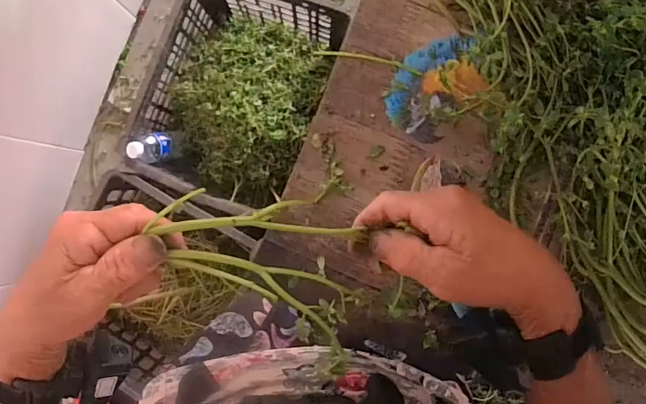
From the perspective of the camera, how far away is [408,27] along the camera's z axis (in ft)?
1.252

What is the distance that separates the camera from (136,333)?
43.70 inches

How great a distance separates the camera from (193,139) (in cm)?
95.7

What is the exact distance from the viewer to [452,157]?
0.386 metres

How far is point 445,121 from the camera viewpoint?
1.262 feet

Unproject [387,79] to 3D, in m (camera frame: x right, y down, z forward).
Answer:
(0.058, -0.103, 0.384)

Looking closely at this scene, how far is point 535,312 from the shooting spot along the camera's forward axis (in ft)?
0.810

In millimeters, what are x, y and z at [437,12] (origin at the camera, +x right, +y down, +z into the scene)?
(111, -166, 383)

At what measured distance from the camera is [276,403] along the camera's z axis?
12.58 inches

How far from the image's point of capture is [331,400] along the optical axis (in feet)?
1.079

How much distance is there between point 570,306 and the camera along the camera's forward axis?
24.5cm

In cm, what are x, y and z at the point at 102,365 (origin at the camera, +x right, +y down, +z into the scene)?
(-13.7, 11.2, 26.1)
